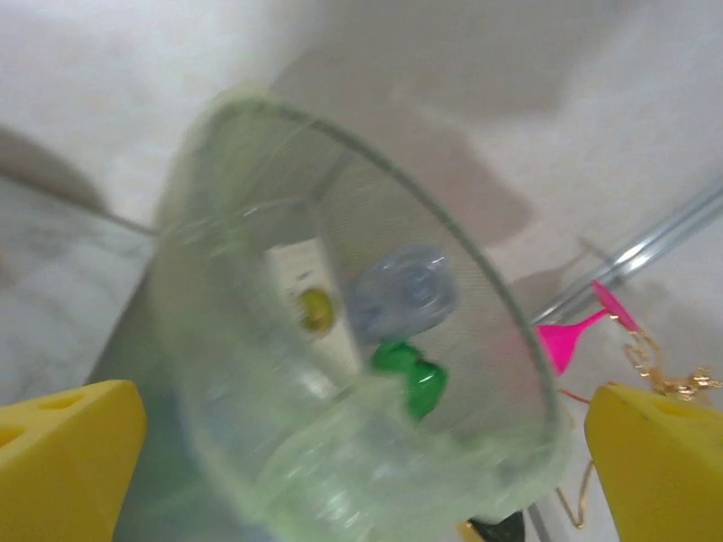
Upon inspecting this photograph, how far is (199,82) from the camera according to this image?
0.43 m

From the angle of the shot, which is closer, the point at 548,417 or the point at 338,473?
the point at 338,473

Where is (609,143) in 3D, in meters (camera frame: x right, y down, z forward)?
(0.324, -0.162, 0.569)

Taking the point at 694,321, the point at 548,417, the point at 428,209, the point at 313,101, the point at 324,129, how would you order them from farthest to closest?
the point at 694,321 > the point at 313,101 > the point at 428,209 > the point at 324,129 > the point at 548,417

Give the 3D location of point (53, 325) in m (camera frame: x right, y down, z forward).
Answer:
(-0.270, 0.050, 0.386)

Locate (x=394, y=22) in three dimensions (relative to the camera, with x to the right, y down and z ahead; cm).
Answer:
(3.3, -23.4, 41.6)

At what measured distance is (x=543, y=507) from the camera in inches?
28.29

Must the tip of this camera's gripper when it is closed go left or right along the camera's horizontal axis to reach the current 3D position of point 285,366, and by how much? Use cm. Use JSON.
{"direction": "left", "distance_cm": 2.7}

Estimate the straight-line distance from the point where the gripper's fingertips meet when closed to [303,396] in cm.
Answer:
6.2

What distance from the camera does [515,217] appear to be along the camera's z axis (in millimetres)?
638

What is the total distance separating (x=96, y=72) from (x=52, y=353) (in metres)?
0.26

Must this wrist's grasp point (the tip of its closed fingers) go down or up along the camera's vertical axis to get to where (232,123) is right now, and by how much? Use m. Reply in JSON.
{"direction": "up", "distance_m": 0.109}

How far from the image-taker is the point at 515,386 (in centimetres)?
28.9

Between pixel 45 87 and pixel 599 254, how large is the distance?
2.570 ft

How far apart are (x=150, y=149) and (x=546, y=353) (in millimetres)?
428

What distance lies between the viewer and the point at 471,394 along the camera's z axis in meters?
0.31

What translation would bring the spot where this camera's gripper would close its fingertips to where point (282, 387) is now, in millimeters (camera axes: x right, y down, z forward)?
(-28, 12, 58)

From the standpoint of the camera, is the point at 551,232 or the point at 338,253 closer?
the point at 338,253

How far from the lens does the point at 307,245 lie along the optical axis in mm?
267

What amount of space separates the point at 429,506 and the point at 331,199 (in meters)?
0.24

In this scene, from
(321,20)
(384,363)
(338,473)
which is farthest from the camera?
(321,20)

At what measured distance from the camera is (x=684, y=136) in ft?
1.91

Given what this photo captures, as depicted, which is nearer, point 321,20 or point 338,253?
point 338,253

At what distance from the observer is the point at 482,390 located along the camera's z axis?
0.30 metres

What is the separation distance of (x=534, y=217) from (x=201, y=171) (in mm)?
562

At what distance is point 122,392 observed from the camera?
0.294ft

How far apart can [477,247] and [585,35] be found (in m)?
0.28
